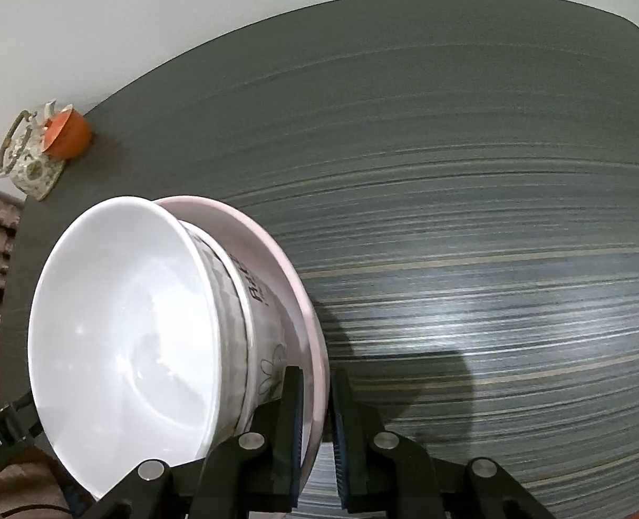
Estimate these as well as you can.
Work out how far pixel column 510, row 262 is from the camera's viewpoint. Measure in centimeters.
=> It's roughly 18.0 cm from the lens.
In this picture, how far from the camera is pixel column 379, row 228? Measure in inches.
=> Roughly 8.2 in.
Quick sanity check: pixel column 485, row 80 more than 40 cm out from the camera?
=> nope
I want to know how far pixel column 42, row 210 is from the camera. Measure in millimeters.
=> About 367 mm.
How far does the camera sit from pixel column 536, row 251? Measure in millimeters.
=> Around 177 mm.
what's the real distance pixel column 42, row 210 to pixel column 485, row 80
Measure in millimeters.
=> 585 mm
